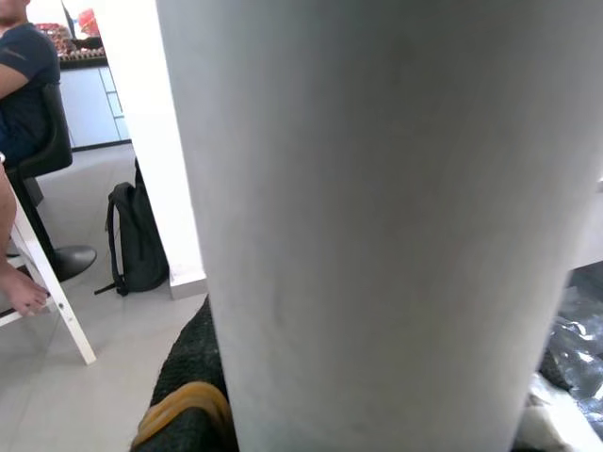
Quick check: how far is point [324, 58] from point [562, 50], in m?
Estimated: 0.025 meters.
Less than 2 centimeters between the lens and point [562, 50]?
no
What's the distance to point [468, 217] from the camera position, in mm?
About 46 millimeters from the camera.
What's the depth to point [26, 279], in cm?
Maybe 102.3 centimeters.
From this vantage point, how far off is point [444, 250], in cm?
Its depth is about 4.8 centimeters.
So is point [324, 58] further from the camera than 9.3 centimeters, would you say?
no
